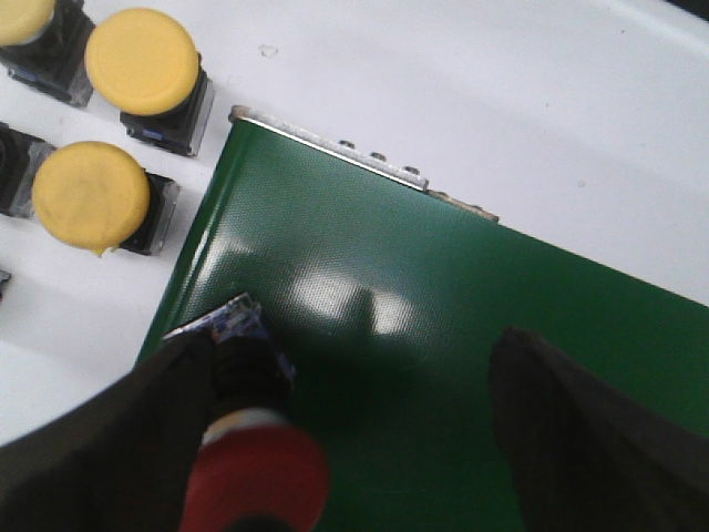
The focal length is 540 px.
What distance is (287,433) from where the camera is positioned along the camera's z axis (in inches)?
5.59

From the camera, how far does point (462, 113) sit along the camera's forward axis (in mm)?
292

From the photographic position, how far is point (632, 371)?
0.749ft

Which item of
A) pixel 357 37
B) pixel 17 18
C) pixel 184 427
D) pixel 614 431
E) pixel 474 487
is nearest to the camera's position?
pixel 614 431

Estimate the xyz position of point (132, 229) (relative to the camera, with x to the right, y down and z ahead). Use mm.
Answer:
(-80, -4, 195)

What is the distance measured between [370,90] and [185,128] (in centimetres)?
9.9

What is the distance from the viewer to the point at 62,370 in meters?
0.256

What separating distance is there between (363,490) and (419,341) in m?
0.060

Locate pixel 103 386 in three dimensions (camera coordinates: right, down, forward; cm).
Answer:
(-11.9, 6.9, 25.9)

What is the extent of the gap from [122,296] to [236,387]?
0.408 feet

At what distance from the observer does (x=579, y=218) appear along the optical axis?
0.979 feet

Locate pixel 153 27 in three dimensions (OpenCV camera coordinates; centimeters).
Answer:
(-7.3, -7.7, 19.7)

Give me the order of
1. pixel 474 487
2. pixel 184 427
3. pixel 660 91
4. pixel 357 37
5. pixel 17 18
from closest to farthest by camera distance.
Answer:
pixel 184 427 < pixel 17 18 < pixel 474 487 < pixel 357 37 < pixel 660 91

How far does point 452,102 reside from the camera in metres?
0.291

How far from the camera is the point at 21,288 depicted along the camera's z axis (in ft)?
0.839

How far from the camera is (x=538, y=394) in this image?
0.100m

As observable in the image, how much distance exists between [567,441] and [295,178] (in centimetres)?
14.4

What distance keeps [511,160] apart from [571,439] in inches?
8.86

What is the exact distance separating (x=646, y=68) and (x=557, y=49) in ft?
0.177

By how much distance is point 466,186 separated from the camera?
0.290 meters

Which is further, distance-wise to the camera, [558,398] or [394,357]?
[394,357]

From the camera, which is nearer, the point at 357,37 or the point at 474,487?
the point at 474,487

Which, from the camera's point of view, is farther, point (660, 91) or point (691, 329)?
point (660, 91)
